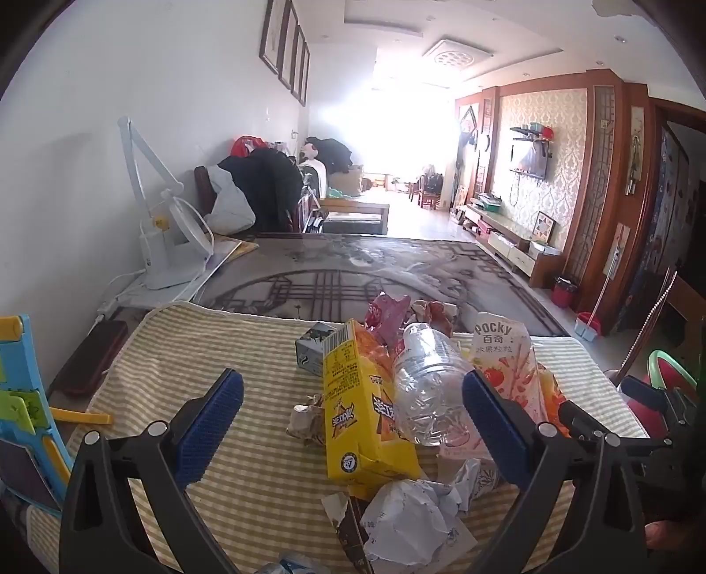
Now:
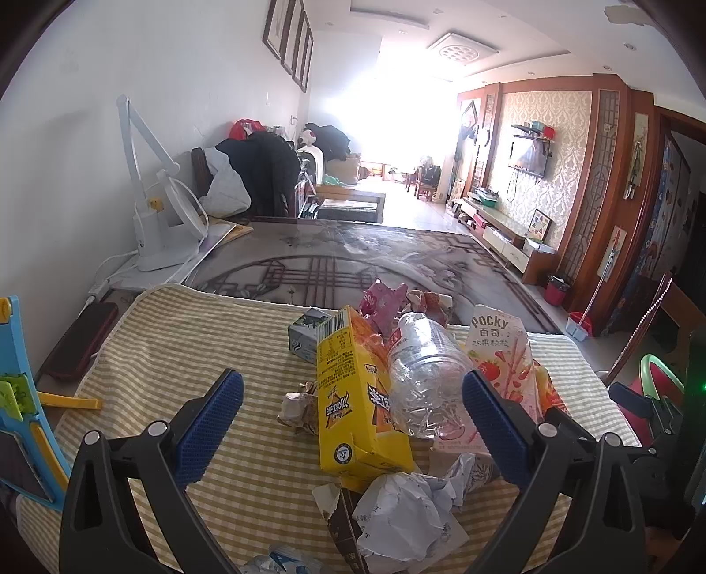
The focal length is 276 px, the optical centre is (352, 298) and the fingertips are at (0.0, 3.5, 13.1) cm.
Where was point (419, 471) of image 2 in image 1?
[426, 478]
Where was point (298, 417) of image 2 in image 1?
[307, 429]
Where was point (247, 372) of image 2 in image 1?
[257, 387]
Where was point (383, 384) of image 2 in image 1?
[388, 394]
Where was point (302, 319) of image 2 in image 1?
[308, 333]
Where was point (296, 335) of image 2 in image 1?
[303, 349]
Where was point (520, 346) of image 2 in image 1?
[523, 351]
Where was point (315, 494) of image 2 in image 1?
[325, 503]
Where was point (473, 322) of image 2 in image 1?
[477, 330]
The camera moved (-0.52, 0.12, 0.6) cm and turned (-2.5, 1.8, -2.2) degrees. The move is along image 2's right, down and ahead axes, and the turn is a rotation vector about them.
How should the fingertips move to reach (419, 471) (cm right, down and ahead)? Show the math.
Match in image 1: (426, 478)
Lens distortion: too large to triangulate
Estimated depth ~ 16.1 cm
Right of the camera ~ 4.7 cm
Down from the camera ~ 12.2 cm
Offset = (right, down, depth) - fingertips = (4.7, 12.2, 16.1) - (0.0, 3.5, 13.1) = (4.7, 8.7, 3.0) cm
If I closed now, would that point be between the fingertips? no
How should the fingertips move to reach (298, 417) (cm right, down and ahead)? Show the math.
Match in image 1: (307, 429)
Lens distortion: small
Corrected for the turn = (307, 429) rotated by (2.5, -1.8, 2.2) degrees = (294, 413)
Shift in x = 294 - 298 = -4 px, too small to triangulate
Estimated depth ~ 22.9 cm
Right of the camera ~ -4.8 cm
Down from the camera ~ 10.8 cm
Offset = (right, down, depth) - fingertips = (-4.8, 10.8, 22.9) - (0.0, 3.5, 13.1) = (-4.8, 7.3, 9.8) cm
If I closed now, would that point be between the fingertips? no
